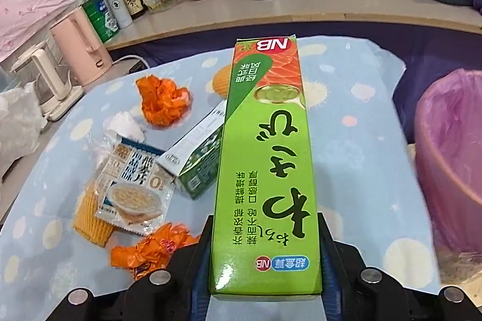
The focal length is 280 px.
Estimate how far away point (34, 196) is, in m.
0.39
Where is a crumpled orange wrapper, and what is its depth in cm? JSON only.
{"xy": [155, 252], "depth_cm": 23.2}
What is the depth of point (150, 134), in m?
0.41
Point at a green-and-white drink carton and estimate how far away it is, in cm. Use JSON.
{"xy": [196, 163], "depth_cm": 28.4}
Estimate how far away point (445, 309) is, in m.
0.06
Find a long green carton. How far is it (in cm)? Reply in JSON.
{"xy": [267, 167], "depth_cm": 11.4}
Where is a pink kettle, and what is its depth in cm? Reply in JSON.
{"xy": [80, 49], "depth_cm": 69.4}
